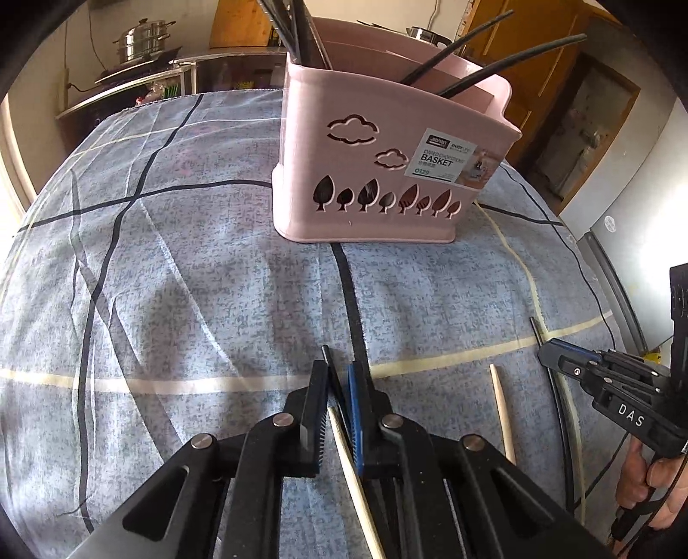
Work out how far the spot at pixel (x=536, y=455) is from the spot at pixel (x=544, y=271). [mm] Somewhere around 182 mm.
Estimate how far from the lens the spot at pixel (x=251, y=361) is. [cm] The camera is 12.0 cm from the spot at pixel (x=251, y=361).
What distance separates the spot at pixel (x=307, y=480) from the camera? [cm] Somewhere near 9.8 cm.
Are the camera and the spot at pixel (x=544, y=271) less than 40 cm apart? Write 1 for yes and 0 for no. 1
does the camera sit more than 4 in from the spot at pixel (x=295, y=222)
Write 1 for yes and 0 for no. 1
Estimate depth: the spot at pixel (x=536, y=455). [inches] Looks like 4.7 in.
